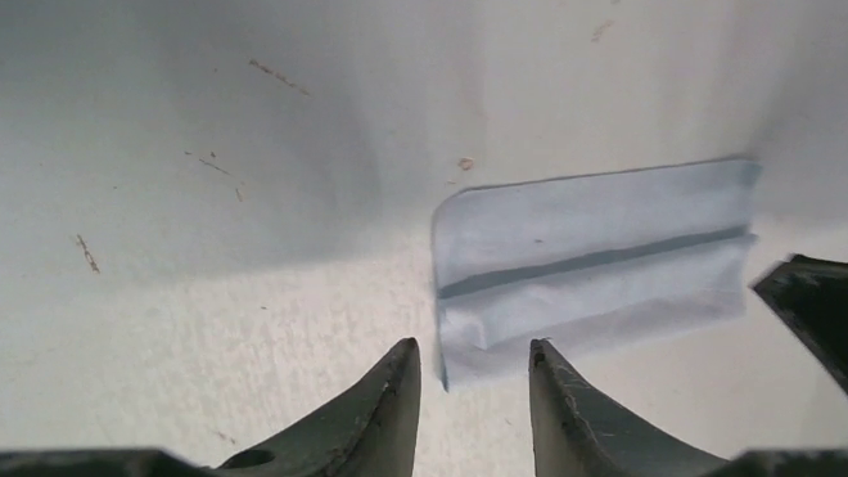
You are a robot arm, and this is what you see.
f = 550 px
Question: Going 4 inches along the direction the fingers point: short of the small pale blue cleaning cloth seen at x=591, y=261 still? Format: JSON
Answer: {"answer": false}

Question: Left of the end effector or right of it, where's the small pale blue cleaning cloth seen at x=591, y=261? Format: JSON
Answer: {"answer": "right"}

